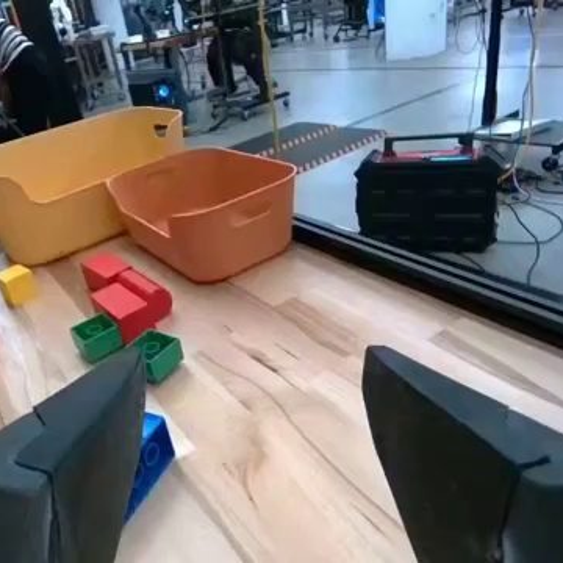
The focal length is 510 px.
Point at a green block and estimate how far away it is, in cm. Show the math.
Location: (94, 333)
Endpoints: (77, 348), (116, 328)
Size in the image = √((116 − 77)² + (348 − 328)²) = 44 px
Physical size ≈ 3.4 cm
Depth = focal length × physical size / size in the image = 510 × 3.4 / 44 = 39.4 cm
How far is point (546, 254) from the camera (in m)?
2.027
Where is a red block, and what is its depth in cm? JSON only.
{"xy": [132, 279], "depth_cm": 46.7}
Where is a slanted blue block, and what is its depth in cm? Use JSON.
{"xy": [157, 455], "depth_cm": 29.3}
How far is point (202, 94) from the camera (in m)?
4.757
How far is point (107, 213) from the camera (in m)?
0.611
